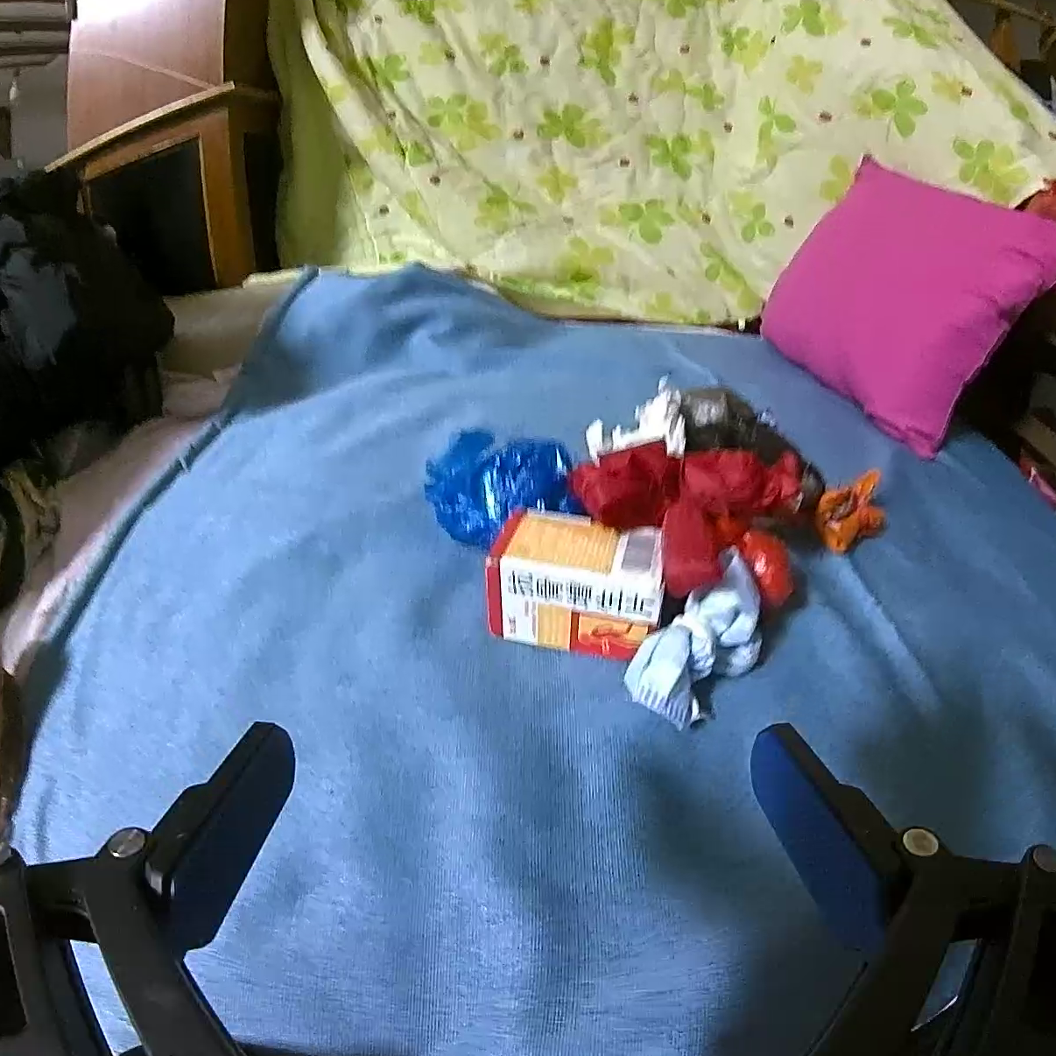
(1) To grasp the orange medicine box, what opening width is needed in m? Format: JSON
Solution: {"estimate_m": 0.08}
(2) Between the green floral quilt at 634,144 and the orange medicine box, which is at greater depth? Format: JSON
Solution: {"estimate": "green floral quilt"}
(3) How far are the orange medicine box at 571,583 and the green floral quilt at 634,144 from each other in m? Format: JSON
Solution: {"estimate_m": 0.94}
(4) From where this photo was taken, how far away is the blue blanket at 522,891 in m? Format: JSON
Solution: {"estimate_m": 0.18}
